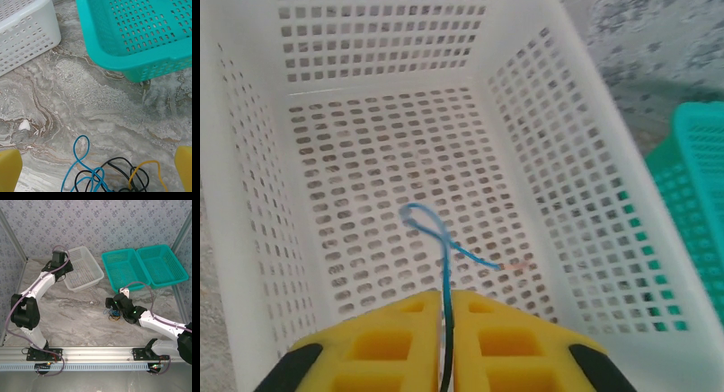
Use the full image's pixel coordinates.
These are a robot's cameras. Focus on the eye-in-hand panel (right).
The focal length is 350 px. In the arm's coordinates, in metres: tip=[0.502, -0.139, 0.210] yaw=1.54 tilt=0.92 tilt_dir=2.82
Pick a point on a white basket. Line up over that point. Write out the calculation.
White basket: at (202, 141)
Where the gripper would land: (357, 324)
Offset right in the image ≈ -0.091 m
Offset up in the image ≈ 0.074 m
Image right, in the arm's axes = (cos(yaw), sin(yaw)) = (cos(1.54), sin(1.54)) = (0.031, 1.000)
Image up, in the arm's axes = (-sin(yaw), cos(yaw)) = (-1.000, 0.031)
Move = offset right × image right + offset up × image up = -0.091 × (0.031, 1.000) + 0.074 × (-1.000, 0.031) = (-0.077, -0.089) m
Goal = tip + move = (0.502, -0.139) + (-0.077, -0.089) = (0.425, -0.228) m
Length of the move = √((-0.077)² + (-0.089)²) = 0.118 m
Lined up before moving (within 0.02 m)? 0.118 ≥ 0.02, so no
